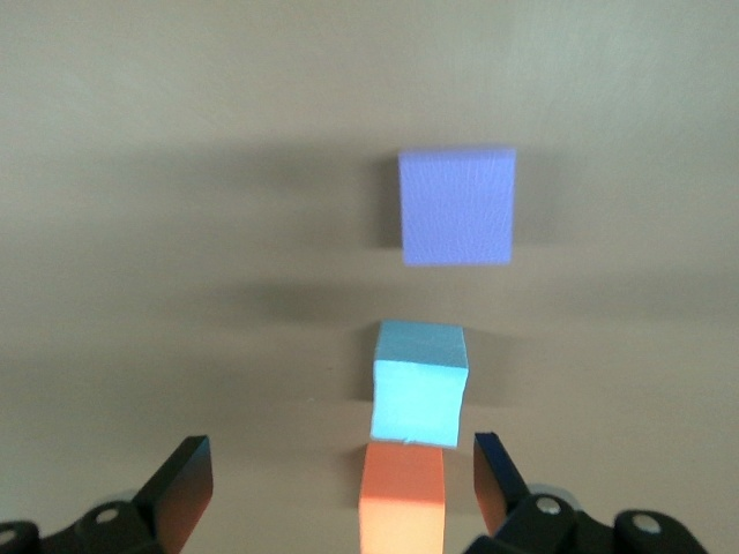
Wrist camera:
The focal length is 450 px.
the point at (64, 436) range from camera (inches) = 16
the point at (719, 389) range from camera (inches) = 12
farther one between the point at (229, 511) and the point at (368, 478) = point at (229, 511)
the point at (267, 464) depth (inches) = 15
depth reading for the point at (340, 342) (inches) = 13
the point at (686, 439) camera range (inches) = 13
